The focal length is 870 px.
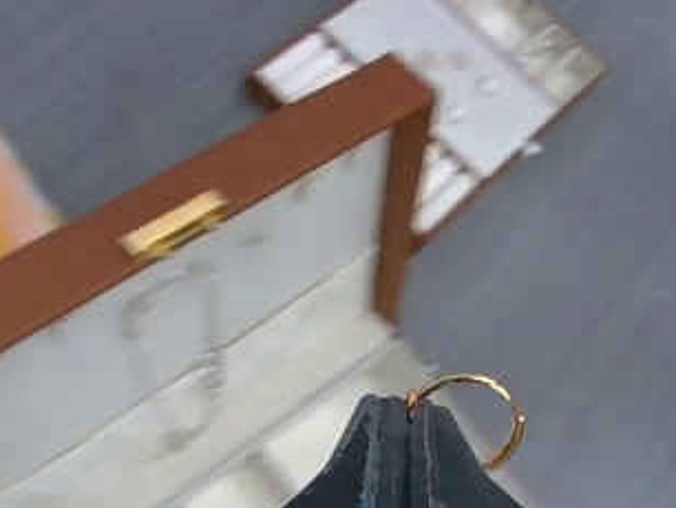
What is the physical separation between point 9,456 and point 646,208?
455 mm

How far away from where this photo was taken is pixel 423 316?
0.535 metres

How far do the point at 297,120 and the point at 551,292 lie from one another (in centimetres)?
30.4

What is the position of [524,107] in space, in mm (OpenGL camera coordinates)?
(128, 100, -591)

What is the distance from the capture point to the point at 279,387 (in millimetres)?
431

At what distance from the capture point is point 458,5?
0.618m

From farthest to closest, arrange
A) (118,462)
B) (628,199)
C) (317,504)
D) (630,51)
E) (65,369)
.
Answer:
(630,51)
(628,199)
(118,462)
(65,369)
(317,504)

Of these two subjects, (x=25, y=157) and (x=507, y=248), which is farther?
(x=507, y=248)

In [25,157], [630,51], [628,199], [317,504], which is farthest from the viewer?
[630,51]

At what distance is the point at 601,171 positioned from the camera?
61.4cm

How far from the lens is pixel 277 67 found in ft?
1.836

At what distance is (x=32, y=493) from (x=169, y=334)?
0.289ft

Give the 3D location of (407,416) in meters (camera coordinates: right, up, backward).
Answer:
(0.010, -0.024, -0.128)

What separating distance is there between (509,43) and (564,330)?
0.211 metres

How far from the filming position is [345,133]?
312 millimetres

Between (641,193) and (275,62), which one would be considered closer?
(275,62)

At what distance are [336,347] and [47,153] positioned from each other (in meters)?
0.212

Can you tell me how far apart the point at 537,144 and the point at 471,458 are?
1.651 feet

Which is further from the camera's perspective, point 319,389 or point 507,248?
point 507,248

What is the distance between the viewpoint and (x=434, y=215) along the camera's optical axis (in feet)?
1.776

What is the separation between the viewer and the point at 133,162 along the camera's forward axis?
1.752 ft

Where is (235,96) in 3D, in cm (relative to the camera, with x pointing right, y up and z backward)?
(-6.4, 10.0, -56.9)

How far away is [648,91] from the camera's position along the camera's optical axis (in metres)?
0.656
